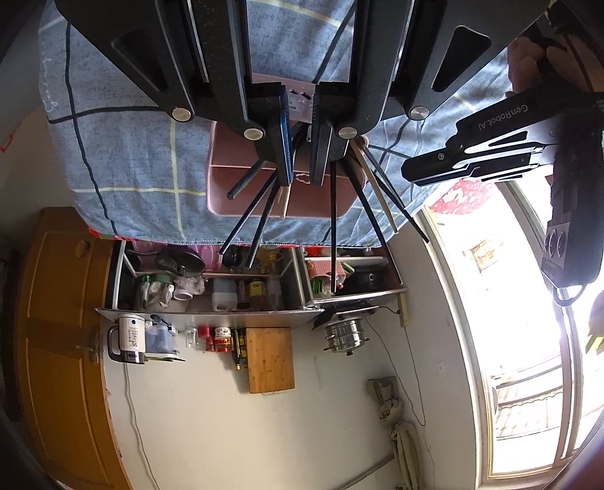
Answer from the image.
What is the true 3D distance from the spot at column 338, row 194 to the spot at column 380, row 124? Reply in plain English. Measured in 3D, the distance from the spot at column 338, row 194 to the spot at column 380, row 124 is 15.8 cm.
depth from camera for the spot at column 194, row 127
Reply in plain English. The camera's distance to the spot at column 194, row 127 comes out to 25.9 cm.
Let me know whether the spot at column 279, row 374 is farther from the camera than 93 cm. yes
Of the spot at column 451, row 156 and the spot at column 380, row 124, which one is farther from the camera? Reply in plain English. Between the spot at column 380, row 124 and the spot at column 451, row 156, the one lying at greater depth is the spot at column 380, row 124.
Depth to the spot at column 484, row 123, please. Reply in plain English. The distance between the lens and the spot at column 484, row 123 is 8.3 cm.
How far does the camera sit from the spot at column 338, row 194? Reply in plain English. The spot at column 338, row 194 has a depth from the camera of 25.2 cm.
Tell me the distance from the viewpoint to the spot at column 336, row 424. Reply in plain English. In camera coordinates, the spot at column 336, row 424 has a depth of 124.2 cm.
